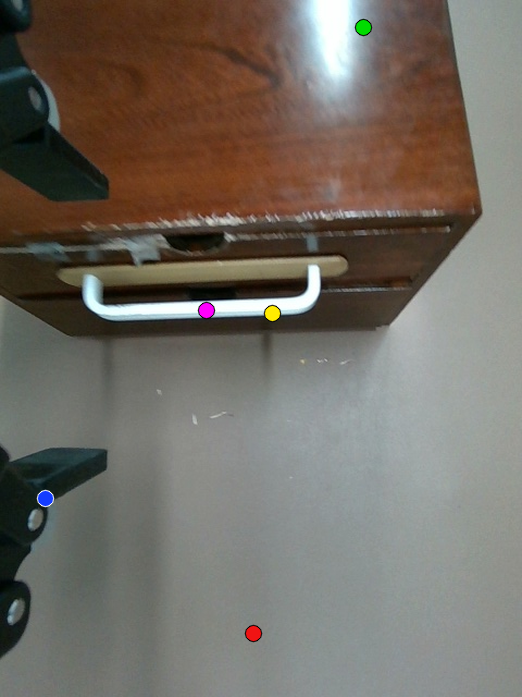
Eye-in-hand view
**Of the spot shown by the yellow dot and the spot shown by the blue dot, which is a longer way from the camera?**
The spot shown by the yellow dot

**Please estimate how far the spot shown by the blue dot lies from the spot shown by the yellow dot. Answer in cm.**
About 20.3 centimetres

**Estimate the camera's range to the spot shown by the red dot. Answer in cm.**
About 38.0 centimetres

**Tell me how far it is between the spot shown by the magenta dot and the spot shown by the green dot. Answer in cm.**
About 21.3 centimetres

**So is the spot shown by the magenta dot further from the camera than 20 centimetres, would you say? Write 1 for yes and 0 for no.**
1

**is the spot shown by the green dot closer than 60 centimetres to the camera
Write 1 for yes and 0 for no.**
1

